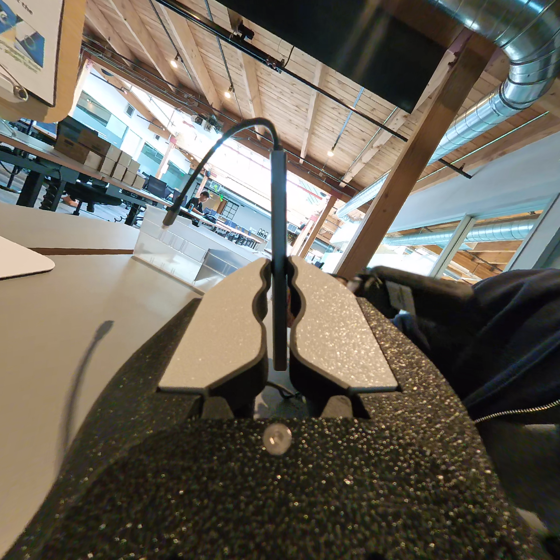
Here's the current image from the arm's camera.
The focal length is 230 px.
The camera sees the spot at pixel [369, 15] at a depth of 5.8 feet.
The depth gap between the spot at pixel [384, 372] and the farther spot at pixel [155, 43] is 15.5 feet.
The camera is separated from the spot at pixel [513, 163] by 8.5 feet.
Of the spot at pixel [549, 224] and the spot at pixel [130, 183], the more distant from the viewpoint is the spot at pixel [130, 183].
